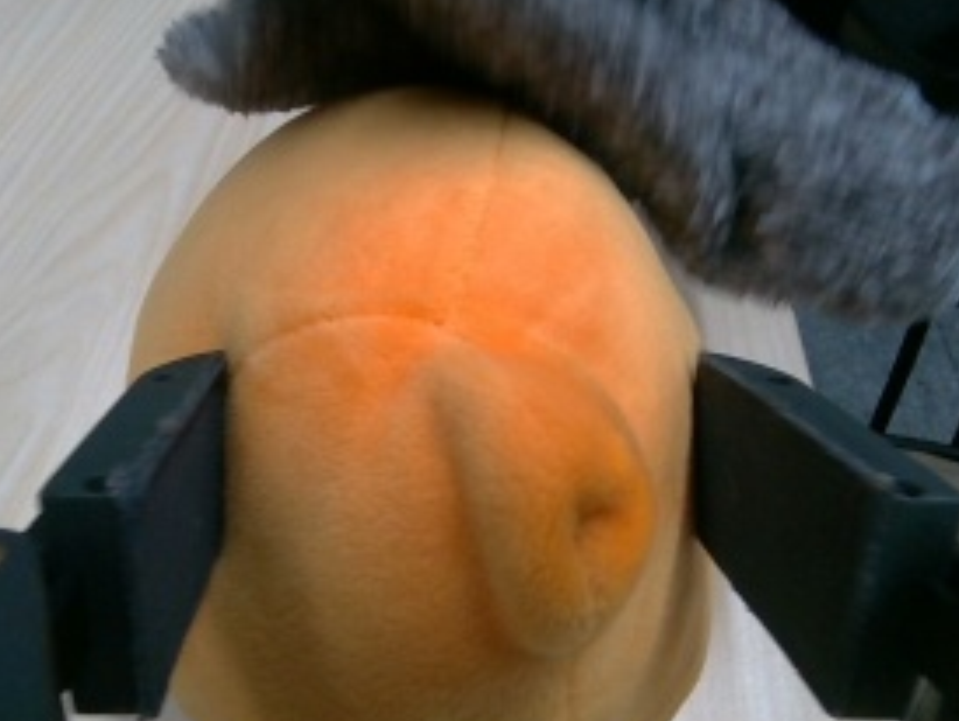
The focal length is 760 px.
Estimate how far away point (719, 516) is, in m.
0.094
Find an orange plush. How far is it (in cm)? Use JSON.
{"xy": [449, 624], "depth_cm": 7.9}
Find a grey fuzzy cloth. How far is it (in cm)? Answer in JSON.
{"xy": [817, 190], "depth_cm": 12.9}
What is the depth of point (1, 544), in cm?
6.4
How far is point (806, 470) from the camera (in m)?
0.078
